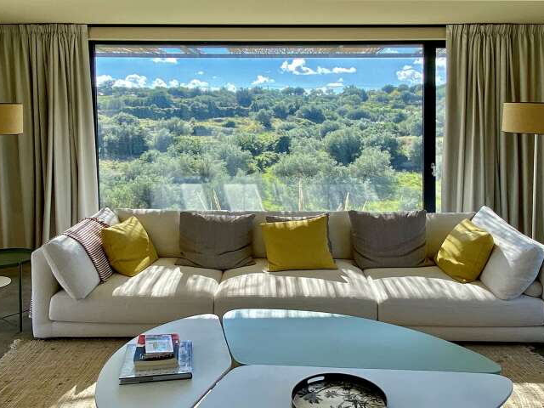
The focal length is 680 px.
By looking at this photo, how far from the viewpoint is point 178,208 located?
21.9 ft

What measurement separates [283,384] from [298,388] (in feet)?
0.42

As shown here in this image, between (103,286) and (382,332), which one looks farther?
(103,286)

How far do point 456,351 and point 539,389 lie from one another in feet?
2.42

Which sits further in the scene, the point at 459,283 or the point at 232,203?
the point at 232,203

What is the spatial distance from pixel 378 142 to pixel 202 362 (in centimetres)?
406

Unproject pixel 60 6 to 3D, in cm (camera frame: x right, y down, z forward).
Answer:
(-171, -160, 551)

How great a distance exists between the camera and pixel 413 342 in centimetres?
327

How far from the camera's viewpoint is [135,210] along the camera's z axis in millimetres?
5087

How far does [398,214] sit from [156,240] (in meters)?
1.77

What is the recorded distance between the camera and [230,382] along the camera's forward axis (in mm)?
2786

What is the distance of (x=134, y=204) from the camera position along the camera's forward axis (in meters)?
6.68

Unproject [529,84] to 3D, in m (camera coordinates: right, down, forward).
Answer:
(2.43, -1.13, 6.38)

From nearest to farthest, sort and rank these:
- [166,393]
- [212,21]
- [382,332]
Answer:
[166,393]
[382,332]
[212,21]

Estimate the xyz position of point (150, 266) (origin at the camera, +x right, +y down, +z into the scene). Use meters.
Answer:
(-0.84, 0.43, 4.72)

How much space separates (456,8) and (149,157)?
3.15 meters

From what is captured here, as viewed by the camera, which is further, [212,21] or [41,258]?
[212,21]

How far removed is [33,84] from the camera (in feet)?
21.0

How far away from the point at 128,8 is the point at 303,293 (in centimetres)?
294

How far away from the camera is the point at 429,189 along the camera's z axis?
6.61 meters

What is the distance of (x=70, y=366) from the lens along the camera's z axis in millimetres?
3885

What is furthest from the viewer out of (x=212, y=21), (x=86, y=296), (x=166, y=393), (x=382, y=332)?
(x=212, y=21)

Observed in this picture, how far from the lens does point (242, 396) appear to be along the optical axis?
265 centimetres
